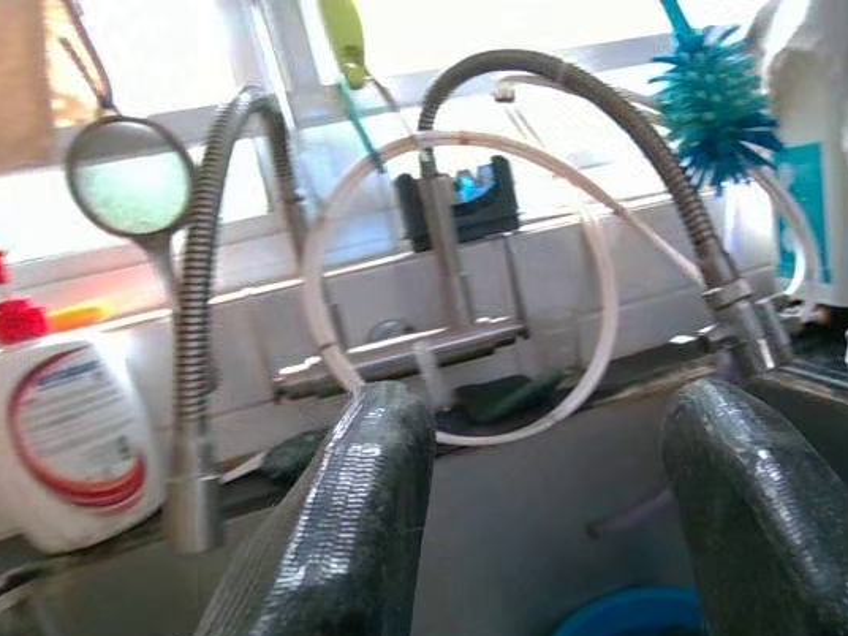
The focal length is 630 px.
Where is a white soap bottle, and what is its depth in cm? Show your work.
Position in the image: (78, 473)
Edge pixels: (79, 333), (79, 548)
Span in the image = 548 - 333 = 215 px
Physical span ~ 13.9 cm
Distance = focal length * physical span / span in the image = 630 * 13.9 / 215 = 40.7 cm
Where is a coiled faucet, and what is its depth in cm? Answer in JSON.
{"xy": [193, 481], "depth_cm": 27.7}
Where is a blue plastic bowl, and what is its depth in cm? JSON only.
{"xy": [625, 620], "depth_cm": 50.7}
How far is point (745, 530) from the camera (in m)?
0.072
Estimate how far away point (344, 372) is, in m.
0.424
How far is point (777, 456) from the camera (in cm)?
7.4
